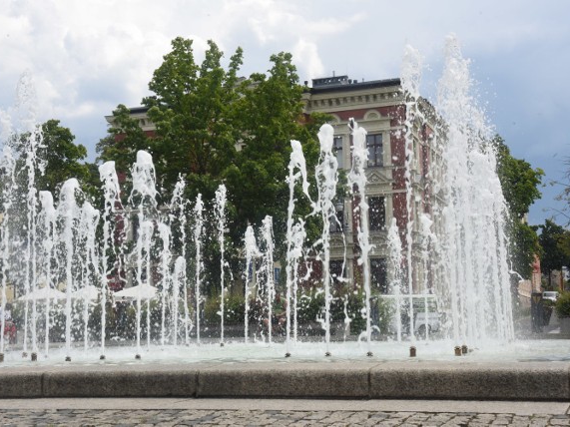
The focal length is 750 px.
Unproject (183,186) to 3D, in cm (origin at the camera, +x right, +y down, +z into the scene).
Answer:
(-446, -120, 3285)

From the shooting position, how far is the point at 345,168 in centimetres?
4426

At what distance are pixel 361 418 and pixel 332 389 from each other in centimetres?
98

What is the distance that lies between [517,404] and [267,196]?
86.1 feet

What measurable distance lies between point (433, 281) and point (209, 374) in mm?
34785

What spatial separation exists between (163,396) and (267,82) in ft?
88.0

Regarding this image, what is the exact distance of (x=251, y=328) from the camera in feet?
78.9

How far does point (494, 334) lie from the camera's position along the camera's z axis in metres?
21.0

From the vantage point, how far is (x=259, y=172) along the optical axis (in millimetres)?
31368

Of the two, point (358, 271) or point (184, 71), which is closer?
point (184, 71)

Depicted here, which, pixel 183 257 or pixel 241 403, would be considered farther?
pixel 183 257

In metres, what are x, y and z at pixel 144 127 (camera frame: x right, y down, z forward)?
(-9.03, -5.54, 48.13)

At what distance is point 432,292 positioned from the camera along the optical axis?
3929 centimetres

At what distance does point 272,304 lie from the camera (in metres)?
28.3

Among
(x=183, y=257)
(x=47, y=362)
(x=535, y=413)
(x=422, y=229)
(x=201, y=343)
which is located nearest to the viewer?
(x=535, y=413)

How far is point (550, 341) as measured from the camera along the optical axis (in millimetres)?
17751

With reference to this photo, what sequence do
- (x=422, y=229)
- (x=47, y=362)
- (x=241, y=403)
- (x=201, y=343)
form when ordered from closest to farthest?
1. (x=241, y=403)
2. (x=47, y=362)
3. (x=201, y=343)
4. (x=422, y=229)

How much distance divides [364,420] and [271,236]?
26.9m

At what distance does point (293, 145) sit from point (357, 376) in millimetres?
11294

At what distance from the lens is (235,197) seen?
32579mm

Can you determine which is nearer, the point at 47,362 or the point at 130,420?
the point at 130,420

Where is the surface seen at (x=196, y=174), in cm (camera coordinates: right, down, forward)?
(-396, -176, 3344)

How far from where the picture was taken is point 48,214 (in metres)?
17.7
